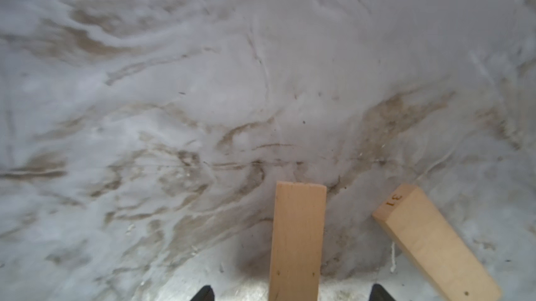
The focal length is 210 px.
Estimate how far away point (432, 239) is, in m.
0.111
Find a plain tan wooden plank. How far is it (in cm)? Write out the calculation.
Pixel: (408, 216)
Edges: (419, 269), (458, 236)
Size in the image = √((458 − 419)² + (269 − 236)²) = 51 px
Real size ≈ 2.6 cm
Distance from the camera = focal length × real size ÷ size in the image = 210 × 2.6 ÷ 51 = 10.7 cm
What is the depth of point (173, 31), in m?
0.108
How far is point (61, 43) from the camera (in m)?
0.104
